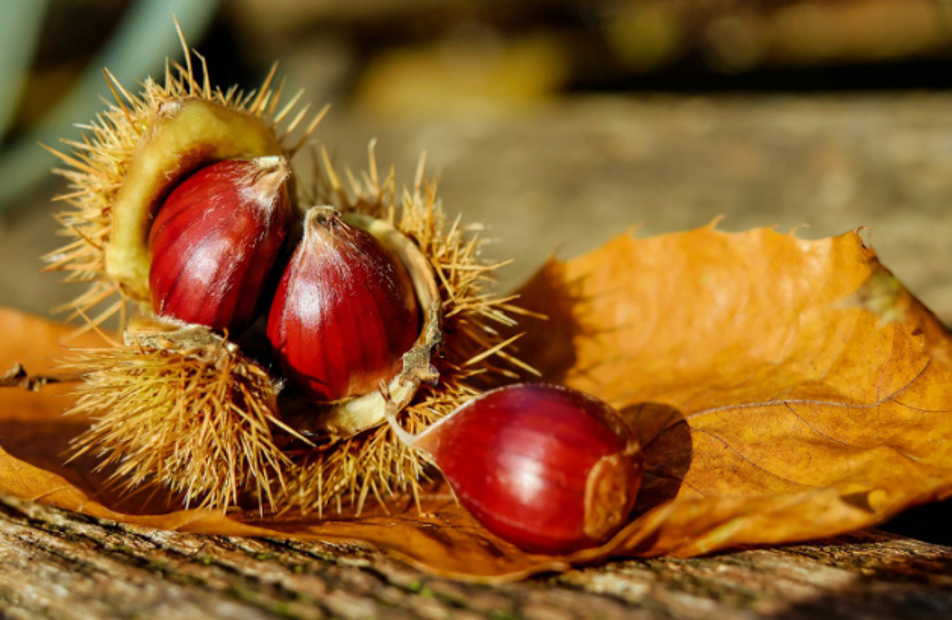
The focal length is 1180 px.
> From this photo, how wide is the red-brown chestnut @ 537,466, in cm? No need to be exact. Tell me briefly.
Measured across, the red-brown chestnut @ 537,466 comes to 2 cm.
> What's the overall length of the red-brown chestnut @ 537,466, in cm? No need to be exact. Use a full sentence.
The span of the red-brown chestnut @ 537,466 along its longest direction is 3 cm.
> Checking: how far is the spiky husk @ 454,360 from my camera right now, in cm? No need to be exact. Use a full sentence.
The distance between the camera and the spiky husk @ 454,360 comes out to 19 cm.
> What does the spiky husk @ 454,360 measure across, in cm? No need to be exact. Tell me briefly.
For the spiky husk @ 454,360, the width is 5 cm.
